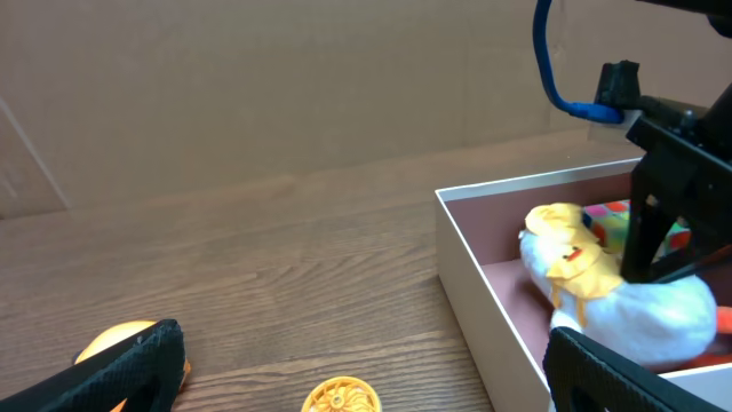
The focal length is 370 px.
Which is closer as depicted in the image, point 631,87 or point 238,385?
point 631,87

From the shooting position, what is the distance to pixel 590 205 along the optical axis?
0.333 m

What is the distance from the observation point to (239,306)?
0.357 metres

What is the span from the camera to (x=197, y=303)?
14.49 inches

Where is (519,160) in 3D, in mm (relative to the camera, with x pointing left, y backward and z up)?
(-228, -553, 70)

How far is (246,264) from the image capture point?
413 millimetres

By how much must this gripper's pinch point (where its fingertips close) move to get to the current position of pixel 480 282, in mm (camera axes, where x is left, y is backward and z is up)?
(-70, -131, -12)

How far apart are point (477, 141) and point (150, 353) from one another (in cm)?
60.8

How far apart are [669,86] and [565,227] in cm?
51.7

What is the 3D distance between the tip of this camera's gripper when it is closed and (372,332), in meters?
0.226

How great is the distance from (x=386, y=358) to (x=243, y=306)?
0.502ft

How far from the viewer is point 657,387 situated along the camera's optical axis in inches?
2.51

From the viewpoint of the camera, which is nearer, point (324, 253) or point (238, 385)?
point (238, 385)

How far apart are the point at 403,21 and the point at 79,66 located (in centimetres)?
44.4

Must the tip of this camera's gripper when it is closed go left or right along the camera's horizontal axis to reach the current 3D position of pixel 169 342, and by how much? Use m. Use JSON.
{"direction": "left", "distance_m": 0.046}

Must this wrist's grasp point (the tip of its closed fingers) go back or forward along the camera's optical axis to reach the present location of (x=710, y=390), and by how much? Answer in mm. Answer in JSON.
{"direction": "forward", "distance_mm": 60}

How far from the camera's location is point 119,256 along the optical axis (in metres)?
0.460

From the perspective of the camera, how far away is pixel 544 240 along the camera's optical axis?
0.968 ft

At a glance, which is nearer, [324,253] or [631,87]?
[631,87]

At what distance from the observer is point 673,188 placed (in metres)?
0.195

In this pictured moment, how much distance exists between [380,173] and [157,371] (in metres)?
0.504

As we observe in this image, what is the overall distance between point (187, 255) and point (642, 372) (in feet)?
1.515

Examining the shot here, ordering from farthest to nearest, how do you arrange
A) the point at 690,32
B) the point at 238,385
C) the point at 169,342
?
the point at 690,32, the point at 238,385, the point at 169,342

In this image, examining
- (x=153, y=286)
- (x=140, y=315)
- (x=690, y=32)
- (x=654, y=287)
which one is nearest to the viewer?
(x=654, y=287)

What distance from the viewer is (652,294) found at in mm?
226

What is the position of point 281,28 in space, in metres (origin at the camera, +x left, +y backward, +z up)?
(0.116, -0.502, 0.244)

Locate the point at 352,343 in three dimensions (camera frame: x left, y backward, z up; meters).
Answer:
(0.012, -0.303, -0.111)
